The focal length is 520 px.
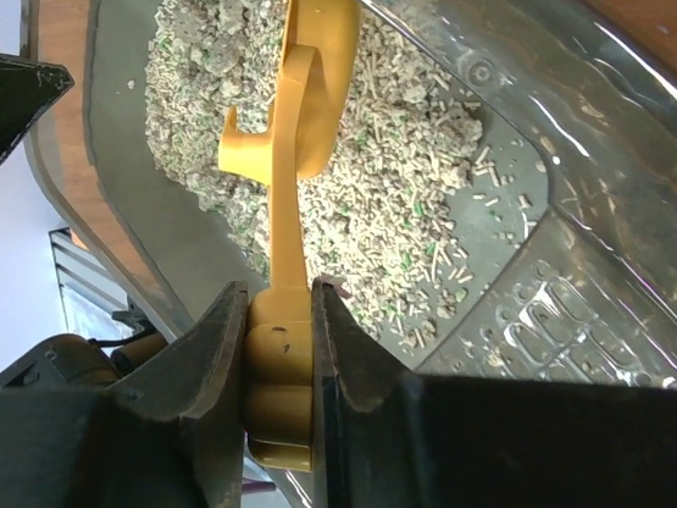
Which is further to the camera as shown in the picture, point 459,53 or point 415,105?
point 415,105

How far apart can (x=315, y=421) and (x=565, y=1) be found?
12.2cm

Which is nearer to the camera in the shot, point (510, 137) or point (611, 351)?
point (611, 351)

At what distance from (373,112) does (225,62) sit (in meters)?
0.112

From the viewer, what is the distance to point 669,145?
0.437 feet

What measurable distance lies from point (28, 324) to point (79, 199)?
411mm

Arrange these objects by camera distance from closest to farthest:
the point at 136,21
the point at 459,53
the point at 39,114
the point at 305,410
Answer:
the point at 305,410
the point at 459,53
the point at 39,114
the point at 136,21

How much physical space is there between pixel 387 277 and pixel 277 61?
137 millimetres

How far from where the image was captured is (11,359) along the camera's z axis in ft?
2.056

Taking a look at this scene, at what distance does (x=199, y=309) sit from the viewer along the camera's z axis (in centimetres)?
32.6

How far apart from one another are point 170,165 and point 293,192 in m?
0.245

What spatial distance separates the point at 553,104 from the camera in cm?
13.9

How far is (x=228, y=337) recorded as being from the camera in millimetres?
104

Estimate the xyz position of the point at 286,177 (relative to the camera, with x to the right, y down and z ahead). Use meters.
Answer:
(-0.017, -0.024, 0.167)

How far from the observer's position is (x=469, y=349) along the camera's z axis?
7.51 inches

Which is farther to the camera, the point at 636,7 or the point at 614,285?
the point at 636,7

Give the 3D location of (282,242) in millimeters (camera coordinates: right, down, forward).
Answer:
(-16, -3, 145)

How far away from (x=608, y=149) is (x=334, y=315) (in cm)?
8.0

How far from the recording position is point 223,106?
32.6 centimetres

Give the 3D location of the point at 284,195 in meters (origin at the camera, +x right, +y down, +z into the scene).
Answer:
(-0.017, -0.018, 0.161)

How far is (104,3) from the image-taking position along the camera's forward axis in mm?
298

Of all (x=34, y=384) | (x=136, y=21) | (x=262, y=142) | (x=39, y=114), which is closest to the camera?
(x=262, y=142)

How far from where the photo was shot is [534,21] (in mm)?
140
